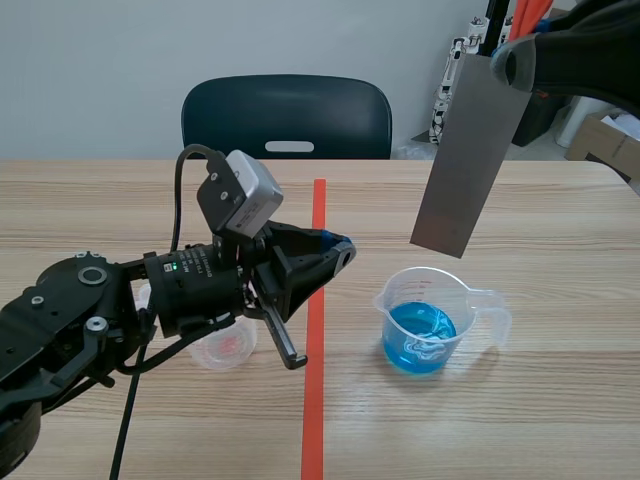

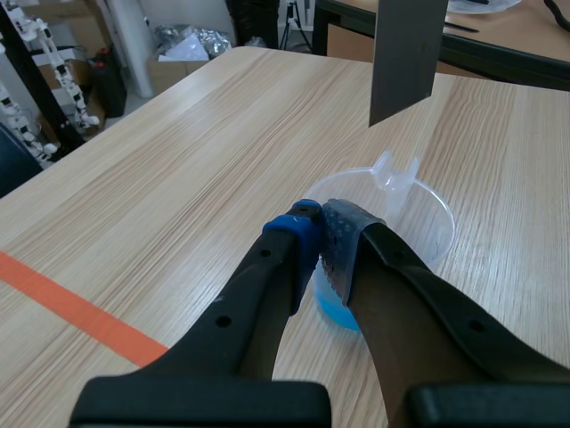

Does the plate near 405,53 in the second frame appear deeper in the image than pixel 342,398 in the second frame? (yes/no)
no
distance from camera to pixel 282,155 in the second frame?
16.2 inches
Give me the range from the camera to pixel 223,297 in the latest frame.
2.8 inches
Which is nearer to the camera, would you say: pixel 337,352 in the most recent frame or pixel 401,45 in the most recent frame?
pixel 401,45 in the most recent frame
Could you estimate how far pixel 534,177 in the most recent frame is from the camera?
14.3 inches
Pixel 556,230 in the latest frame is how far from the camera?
12.2 inches
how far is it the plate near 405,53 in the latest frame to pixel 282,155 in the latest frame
9.5 inches
